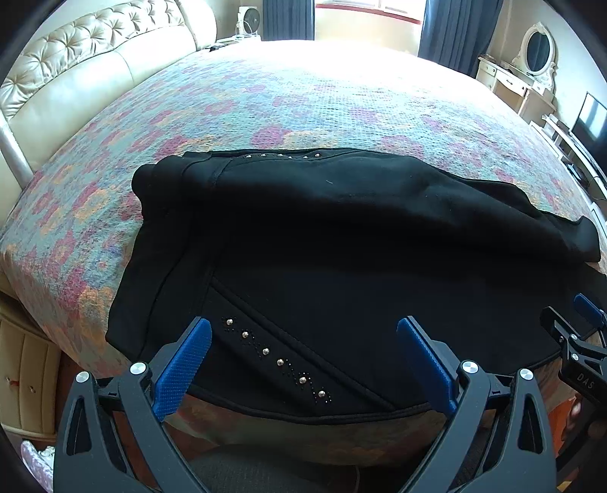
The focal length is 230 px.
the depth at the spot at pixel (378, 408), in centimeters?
~13.3 cm
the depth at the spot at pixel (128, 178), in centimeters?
~28.6 cm
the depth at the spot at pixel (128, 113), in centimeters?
~46.0 cm
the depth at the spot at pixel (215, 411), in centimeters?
~13.9 cm
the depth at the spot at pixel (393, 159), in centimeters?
~24.2 cm
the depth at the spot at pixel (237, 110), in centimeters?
~39.1 cm
